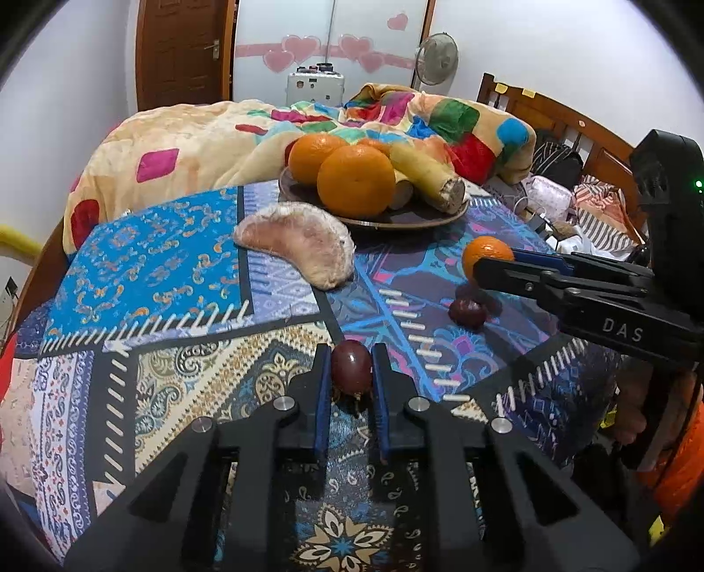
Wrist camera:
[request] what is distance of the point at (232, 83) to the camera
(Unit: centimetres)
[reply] 137.7 cm or so.
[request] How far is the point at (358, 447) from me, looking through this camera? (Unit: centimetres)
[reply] The point at (358, 447) sits about 10.4 cm away.
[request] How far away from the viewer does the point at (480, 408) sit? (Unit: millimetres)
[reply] The point at (480, 408) sits about 119 mm away.
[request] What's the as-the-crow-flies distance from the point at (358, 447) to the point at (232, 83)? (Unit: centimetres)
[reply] Just about 213.5 cm.
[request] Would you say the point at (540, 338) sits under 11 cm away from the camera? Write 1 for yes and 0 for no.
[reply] 0
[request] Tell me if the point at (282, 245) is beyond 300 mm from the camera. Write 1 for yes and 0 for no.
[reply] 0
